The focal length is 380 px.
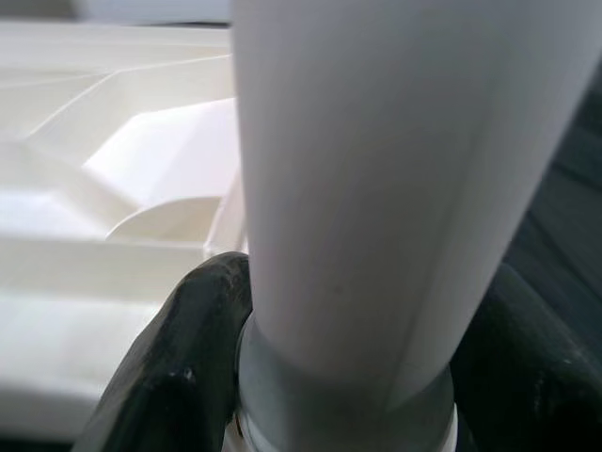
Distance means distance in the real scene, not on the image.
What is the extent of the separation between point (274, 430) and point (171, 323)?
0.03m

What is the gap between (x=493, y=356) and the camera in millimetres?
60

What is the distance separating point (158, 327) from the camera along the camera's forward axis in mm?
61

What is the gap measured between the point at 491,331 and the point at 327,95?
0.04 metres

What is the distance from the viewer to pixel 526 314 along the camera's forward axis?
61 mm

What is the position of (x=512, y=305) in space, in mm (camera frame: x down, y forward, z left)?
(14, 62, -34)

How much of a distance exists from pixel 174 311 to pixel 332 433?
0.03m

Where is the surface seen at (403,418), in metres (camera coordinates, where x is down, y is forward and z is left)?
(0.032, 0.061, -0.016)

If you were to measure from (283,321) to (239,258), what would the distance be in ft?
0.08

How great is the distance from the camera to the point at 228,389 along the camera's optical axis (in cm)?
6.2

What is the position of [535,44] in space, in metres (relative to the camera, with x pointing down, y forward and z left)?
(-0.021, 0.046, -0.028)

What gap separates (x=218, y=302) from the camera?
65 millimetres

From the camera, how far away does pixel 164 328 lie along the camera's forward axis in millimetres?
60

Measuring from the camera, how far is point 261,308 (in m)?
0.06

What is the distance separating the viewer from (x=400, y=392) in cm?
5.8

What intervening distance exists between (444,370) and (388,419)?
0.01m

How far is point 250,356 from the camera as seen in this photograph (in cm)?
6.4
